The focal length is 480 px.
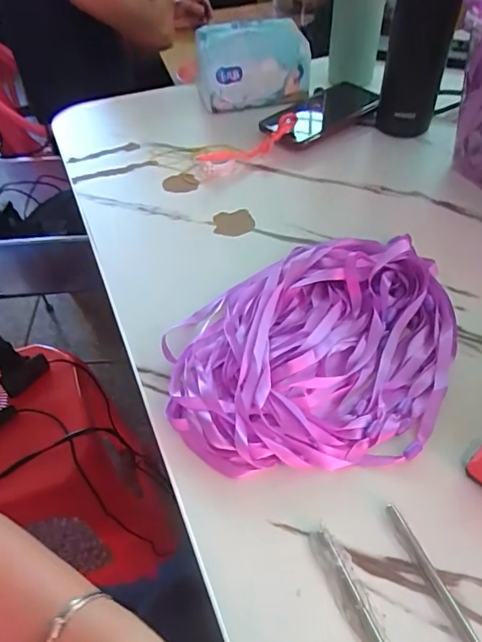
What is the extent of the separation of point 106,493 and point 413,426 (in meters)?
0.468

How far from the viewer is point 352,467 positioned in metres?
0.320

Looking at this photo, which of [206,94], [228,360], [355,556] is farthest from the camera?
[206,94]

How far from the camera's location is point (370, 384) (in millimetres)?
370

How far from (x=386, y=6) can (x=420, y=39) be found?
0.499 ft

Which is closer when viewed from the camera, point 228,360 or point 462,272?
point 228,360

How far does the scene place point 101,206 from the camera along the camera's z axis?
0.564m

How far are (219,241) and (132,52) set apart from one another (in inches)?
37.35

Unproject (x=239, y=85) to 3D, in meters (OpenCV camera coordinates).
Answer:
(-0.002, -0.307, 0.684)

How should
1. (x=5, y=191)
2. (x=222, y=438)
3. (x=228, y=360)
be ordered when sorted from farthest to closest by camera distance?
(x=5, y=191) > (x=228, y=360) > (x=222, y=438)

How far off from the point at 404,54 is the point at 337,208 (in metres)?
0.223

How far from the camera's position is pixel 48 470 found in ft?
2.024

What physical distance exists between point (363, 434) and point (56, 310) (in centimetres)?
126.3

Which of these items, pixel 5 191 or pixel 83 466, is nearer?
pixel 83 466

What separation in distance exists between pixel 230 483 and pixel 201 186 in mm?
376

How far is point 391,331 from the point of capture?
401 mm

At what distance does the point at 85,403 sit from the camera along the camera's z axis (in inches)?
29.16

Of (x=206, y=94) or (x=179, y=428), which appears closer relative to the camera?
(x=179, y=428)

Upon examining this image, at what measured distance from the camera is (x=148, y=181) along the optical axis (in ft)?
1.942

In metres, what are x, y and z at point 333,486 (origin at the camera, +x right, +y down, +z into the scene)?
(0.063, 0.113, 0.312)

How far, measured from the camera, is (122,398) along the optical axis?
128.5cm

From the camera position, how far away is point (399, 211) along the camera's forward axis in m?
0.553

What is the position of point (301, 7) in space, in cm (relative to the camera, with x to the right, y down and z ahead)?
(17.2, -86.4, 146.8)
